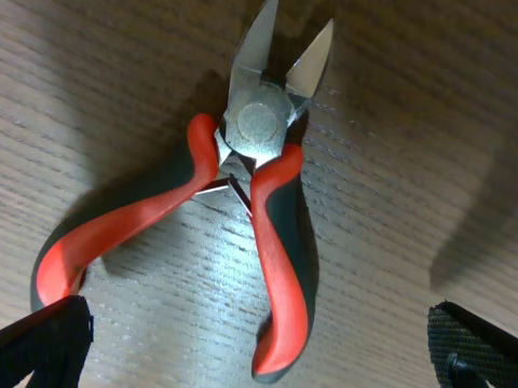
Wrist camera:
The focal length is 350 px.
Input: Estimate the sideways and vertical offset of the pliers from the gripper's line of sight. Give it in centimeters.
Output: right by 0.2, then up by 5.8
